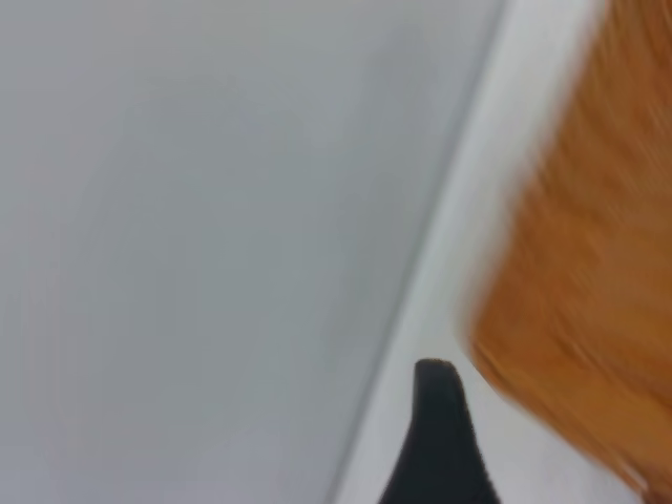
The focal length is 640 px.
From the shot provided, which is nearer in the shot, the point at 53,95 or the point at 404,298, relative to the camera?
the point at 53,95

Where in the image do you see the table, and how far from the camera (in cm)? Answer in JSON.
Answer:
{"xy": [210, 210], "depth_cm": 55.8}

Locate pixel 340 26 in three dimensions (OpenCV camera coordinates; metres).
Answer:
(-0.002, -0.214, 0.593)

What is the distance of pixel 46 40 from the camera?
18.35 inches

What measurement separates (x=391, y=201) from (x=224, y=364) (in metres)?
0.234

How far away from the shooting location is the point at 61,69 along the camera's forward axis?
0.475 meters

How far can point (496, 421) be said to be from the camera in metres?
0.571

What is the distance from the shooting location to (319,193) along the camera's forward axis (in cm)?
61.5

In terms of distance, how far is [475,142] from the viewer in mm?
671

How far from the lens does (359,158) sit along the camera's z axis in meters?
0.631

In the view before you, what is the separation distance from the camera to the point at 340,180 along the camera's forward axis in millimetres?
624

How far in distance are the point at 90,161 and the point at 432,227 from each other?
1.150 feet

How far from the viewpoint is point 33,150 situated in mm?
476

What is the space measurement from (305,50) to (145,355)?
0.990 feet

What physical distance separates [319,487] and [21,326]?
0.346 metres

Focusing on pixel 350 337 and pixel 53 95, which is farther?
pixel 350 337

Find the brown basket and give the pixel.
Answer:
[588, 252]

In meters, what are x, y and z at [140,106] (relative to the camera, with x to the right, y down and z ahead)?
(-0.160, -0.121, 0.510)
